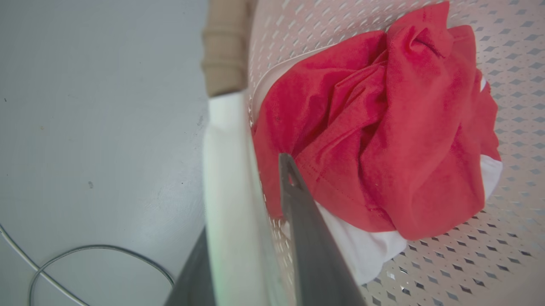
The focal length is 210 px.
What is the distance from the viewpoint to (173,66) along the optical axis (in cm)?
19.9
